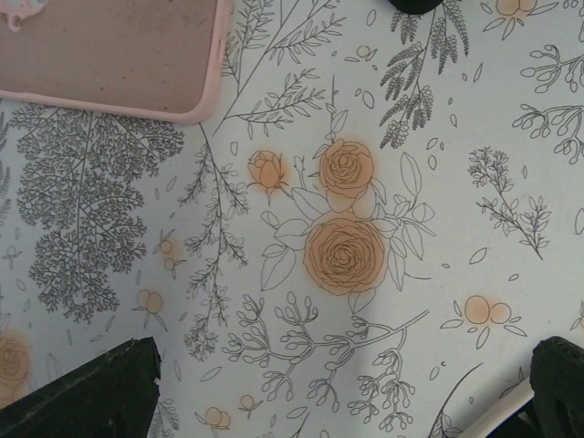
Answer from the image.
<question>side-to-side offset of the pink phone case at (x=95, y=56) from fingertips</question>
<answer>0.133 m to the left</answer>
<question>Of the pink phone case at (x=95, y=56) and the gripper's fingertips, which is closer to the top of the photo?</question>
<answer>the pink phone case at (x=95, y=56)</answer>
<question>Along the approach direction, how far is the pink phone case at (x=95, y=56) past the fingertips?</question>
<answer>0.153 m</answer>
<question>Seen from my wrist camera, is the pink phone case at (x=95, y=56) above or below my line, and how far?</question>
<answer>0.062 m up</answer>
